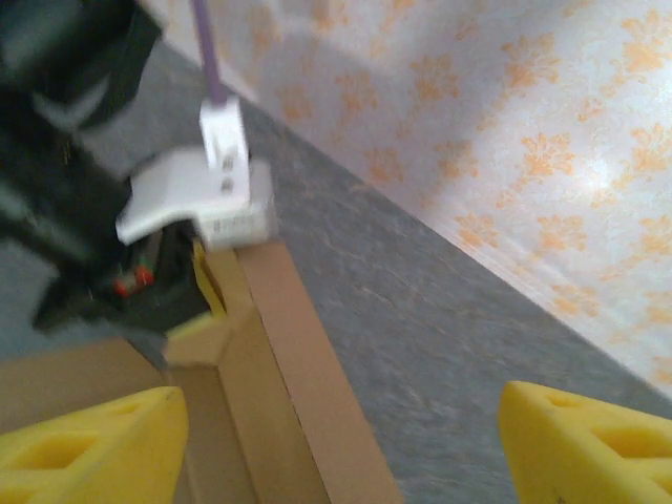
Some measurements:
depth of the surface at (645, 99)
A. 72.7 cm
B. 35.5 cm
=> B.
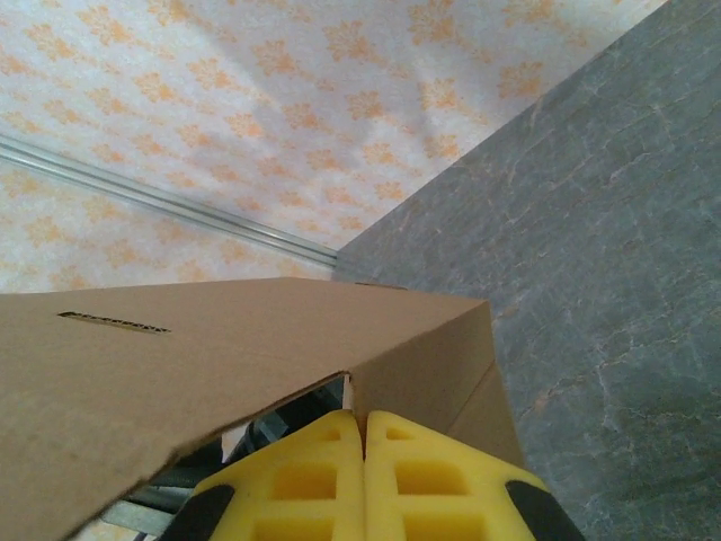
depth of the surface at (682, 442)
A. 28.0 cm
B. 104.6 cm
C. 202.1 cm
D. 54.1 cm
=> A.
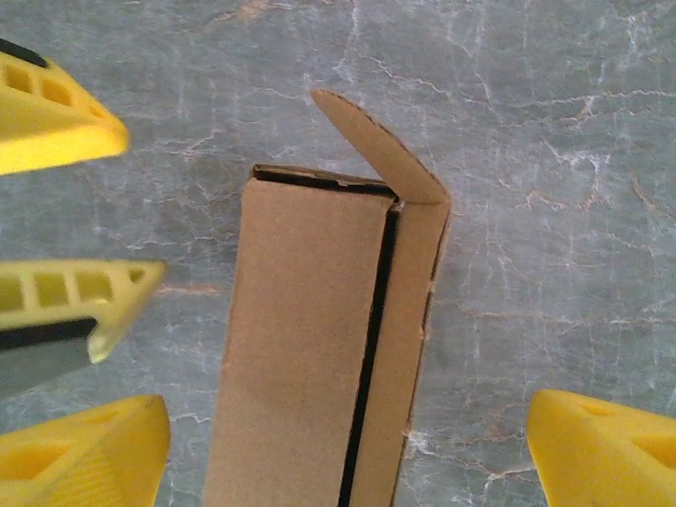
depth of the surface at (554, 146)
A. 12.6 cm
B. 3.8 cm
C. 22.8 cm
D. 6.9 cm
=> C.
